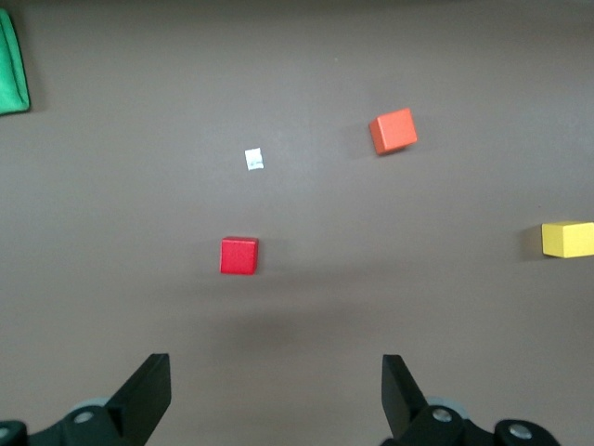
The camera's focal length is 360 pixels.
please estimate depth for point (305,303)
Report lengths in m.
~0.571 meters
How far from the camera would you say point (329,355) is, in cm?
~57.8 centimeters
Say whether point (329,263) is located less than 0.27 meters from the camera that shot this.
no
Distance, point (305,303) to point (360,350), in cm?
~11.9 centimeters
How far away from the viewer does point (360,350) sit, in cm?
~58.0 centimeters
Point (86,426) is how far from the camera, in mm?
~100 millimeters
